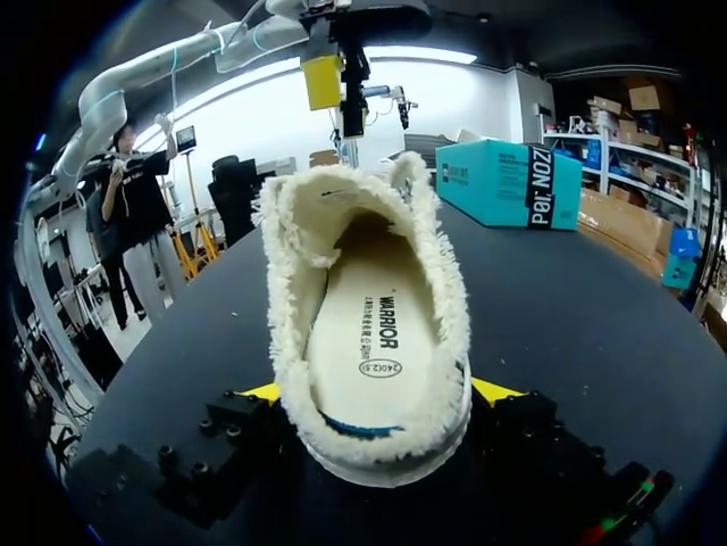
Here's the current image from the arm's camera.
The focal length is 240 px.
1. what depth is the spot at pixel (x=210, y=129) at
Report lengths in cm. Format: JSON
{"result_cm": 219.1}
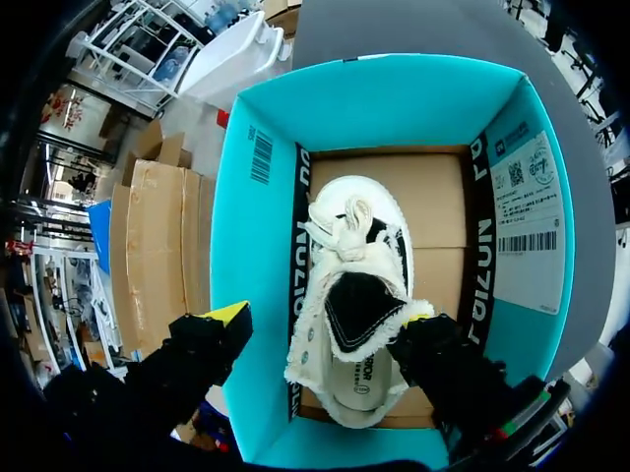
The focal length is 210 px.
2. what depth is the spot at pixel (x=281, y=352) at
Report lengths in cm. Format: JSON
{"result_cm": 16.7}
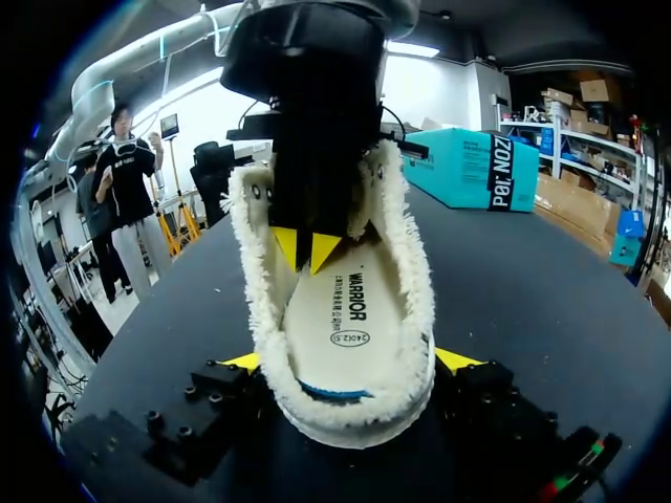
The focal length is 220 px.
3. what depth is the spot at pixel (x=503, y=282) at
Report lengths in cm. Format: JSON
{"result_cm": 16.4}
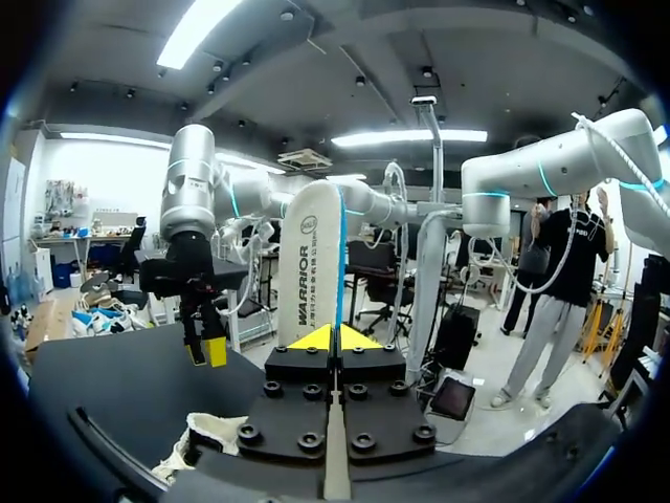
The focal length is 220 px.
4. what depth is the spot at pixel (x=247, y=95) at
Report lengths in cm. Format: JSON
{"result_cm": 316.8}
